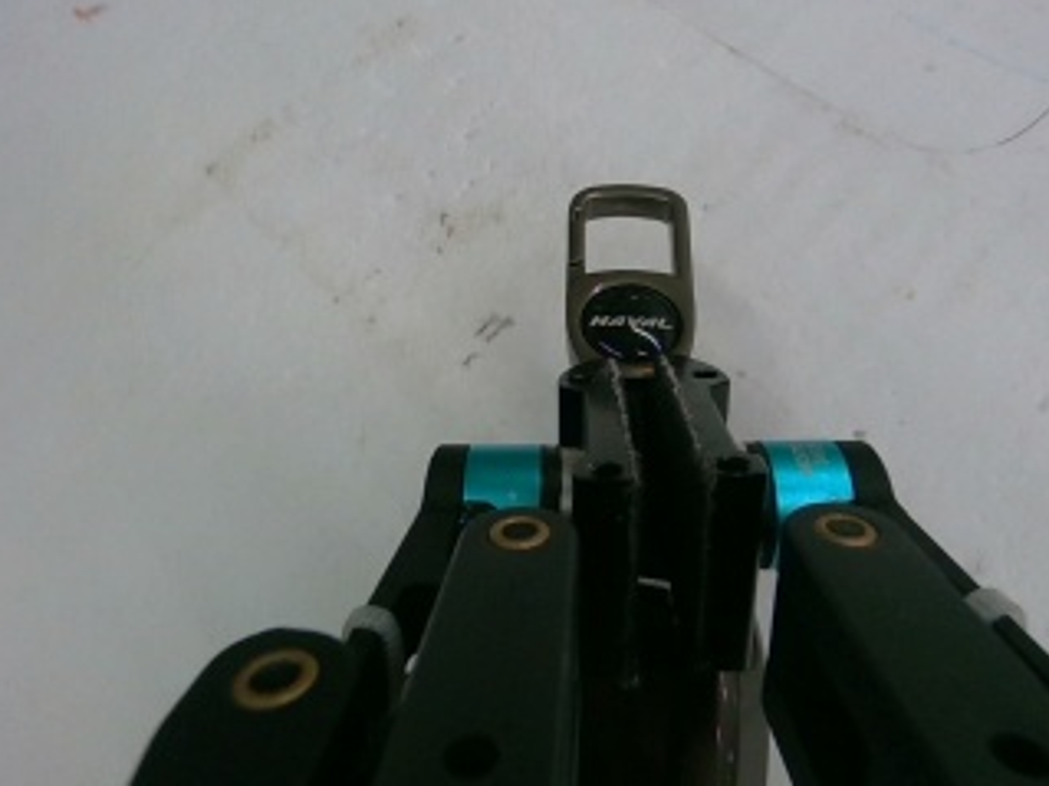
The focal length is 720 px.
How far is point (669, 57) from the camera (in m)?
0.192
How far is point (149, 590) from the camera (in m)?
0.154
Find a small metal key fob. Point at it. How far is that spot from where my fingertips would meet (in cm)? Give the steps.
Where the fingertips would meet: pixel (618, 432), depth ≈ 11.2 cm
Small metal key fob: pixel (633, 317), depth ≈ 13.4 cm
Forward = object depth - fingertip depth = 13.4 - 11.2 = 2.2 cm
Right of the fingertips ≈ 0.5 cm
Down from the fingertips ≈ -2.0 cm
Straight-line distance = √(forward² + right² + down²) = √(2.2² + 0.5² + (-2.0)²) = 3.0 cm
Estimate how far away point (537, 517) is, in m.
0.074
